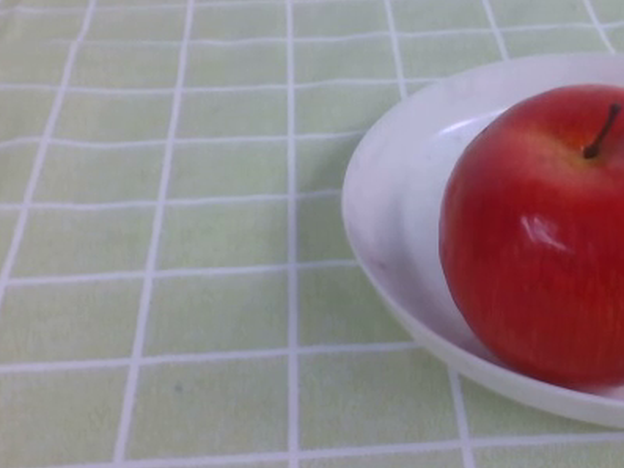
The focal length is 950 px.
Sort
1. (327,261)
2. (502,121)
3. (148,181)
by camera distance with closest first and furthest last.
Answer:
(502,121) → (327,261) → (148,181)

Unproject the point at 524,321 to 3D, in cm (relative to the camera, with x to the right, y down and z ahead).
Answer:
(5.6, 2.3, 24.7)

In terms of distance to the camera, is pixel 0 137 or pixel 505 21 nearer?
pixel 0 137

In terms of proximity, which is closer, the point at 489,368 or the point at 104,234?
the point at 489,368

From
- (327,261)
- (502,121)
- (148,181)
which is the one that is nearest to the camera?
(502,121)

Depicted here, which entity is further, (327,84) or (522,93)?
(327,84)

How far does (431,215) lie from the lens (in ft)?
1.120

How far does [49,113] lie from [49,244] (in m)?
0.089

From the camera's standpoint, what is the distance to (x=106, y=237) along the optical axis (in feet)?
1.143

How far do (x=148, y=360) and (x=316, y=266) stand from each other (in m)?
0.067

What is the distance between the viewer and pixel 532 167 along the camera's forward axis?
246 mm

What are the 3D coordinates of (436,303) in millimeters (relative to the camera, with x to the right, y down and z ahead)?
(40, 23, 306)

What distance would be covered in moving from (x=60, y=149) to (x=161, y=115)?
44mm

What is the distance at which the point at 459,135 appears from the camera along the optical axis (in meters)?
0.376

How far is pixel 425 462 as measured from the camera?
26.1 cm

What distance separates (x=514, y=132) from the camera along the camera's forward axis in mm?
260

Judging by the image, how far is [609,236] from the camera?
0.760 feet

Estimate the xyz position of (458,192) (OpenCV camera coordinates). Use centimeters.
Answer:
(4.1, -1.2, 26.2)

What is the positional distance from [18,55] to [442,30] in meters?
0.198

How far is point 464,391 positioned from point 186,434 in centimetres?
8.3

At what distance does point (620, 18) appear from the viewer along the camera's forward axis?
17.90 inches

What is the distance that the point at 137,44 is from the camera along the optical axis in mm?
460

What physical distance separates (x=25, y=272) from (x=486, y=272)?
6.65 inches
